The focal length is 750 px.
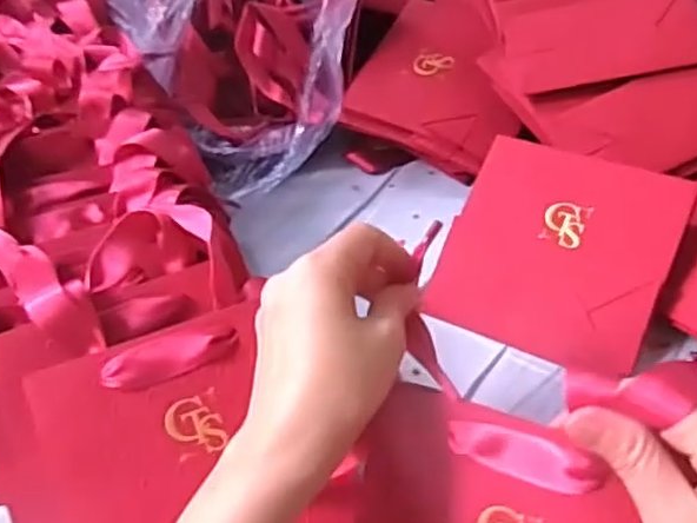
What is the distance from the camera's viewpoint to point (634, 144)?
1.689ft

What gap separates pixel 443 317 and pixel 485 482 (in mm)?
183

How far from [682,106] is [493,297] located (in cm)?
19.9

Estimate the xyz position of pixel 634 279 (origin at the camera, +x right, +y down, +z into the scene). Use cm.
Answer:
(17.3, 1.1, 44.8)

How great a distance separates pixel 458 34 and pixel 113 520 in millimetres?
461

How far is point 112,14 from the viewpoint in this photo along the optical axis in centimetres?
63.1

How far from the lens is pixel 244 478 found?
28.3cm

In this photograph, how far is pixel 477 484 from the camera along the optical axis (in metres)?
0.311

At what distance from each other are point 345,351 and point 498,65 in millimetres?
332

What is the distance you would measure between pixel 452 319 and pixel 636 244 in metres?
0.124

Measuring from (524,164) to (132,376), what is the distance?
0.297 m

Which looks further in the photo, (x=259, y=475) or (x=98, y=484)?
(x=98, y=484)

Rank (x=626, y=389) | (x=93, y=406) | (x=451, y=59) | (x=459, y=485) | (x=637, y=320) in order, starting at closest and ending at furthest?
(x=626, y=389) → (x=459, y=485) → (x=93, y=406) → (x=637, y=320) → (x=451, y=59)

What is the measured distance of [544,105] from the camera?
54.0 centimetres

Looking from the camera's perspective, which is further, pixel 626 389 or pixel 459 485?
pixel 459 485

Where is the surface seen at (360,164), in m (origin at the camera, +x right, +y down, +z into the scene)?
(0.010, -0.081, 0.625)

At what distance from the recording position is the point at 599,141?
52.1 centimetres

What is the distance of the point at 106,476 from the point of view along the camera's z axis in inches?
14.69

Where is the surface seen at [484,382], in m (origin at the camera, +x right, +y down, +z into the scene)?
(0.082, 0.073, 0.450)

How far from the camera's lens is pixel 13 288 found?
0.395 metres

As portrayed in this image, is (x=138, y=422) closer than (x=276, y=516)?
No

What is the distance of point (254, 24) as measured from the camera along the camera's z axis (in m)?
0.603

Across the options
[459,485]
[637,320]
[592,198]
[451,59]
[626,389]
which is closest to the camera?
[626,389]
